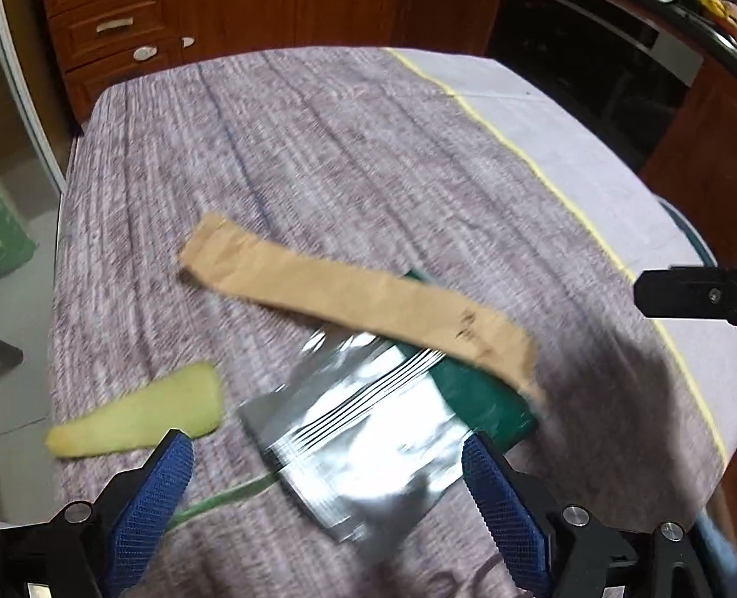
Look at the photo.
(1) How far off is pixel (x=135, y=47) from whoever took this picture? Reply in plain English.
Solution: Looks like 87.4 cm.
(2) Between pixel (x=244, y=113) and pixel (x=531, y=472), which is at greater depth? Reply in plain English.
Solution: Pixel (x=244, y=113), it's more distant.
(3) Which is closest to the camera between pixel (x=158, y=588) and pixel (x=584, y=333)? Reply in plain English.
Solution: Pixel (x=158, y=588) is the nearer one.
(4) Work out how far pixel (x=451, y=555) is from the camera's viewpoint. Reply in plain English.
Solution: Roughly 13.4 cm from the viewpoint.
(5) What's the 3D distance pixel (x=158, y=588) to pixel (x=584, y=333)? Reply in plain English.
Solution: Close to 26.5 cm.
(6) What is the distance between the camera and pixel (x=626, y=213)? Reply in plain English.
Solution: Around 31.9 cm.
